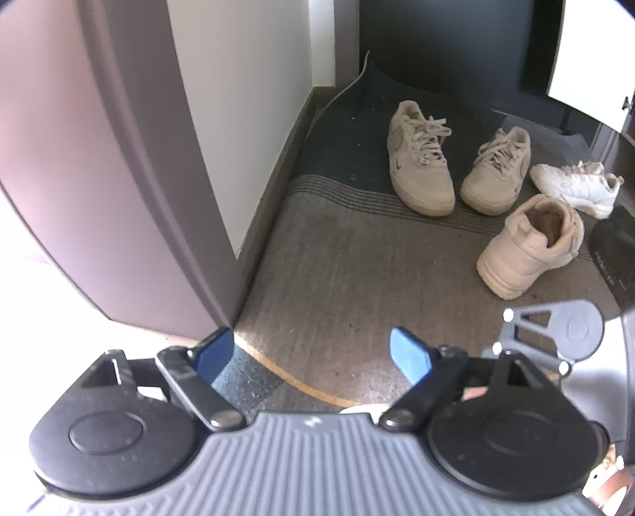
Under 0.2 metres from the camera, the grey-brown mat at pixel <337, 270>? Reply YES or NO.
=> NO
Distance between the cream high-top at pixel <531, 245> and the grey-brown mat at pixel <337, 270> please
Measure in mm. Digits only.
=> 259
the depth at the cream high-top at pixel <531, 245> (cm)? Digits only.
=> 29.1
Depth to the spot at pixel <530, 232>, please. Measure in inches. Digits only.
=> 11.4
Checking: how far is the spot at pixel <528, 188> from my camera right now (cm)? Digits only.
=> 51.9
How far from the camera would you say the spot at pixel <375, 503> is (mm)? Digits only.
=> 39
